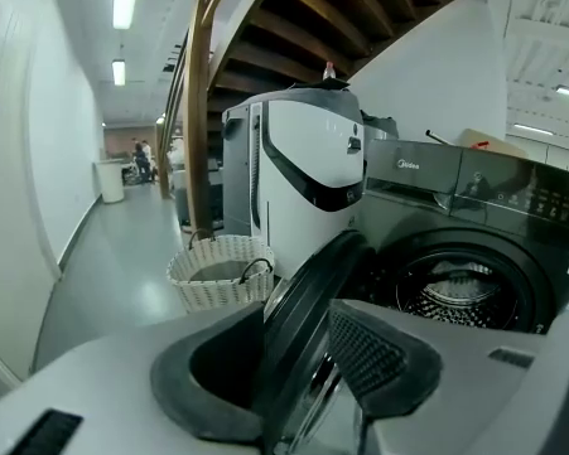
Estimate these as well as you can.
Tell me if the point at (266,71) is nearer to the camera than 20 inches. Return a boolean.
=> False
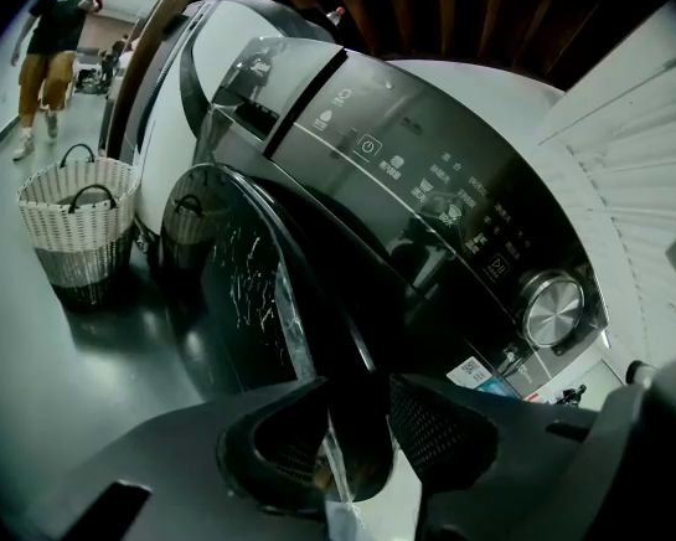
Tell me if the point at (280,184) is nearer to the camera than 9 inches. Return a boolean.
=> True
